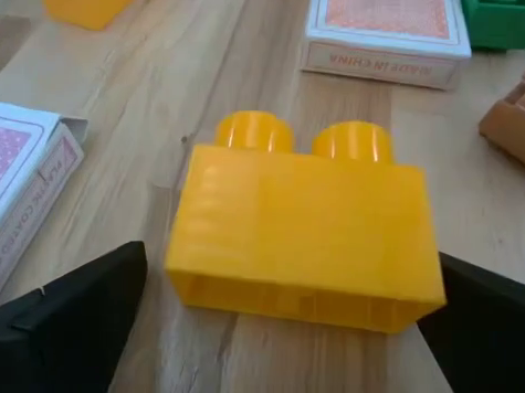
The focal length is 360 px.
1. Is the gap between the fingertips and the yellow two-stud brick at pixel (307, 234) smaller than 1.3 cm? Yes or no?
No
